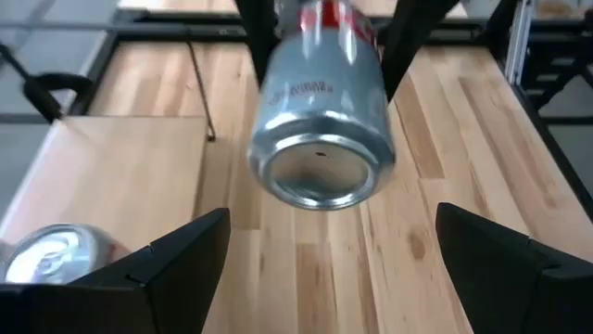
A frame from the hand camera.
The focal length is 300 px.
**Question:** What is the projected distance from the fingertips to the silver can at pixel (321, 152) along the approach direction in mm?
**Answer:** 21 millimeters

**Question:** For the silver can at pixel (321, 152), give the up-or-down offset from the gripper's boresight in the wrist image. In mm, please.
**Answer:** Up: 20 millimeters

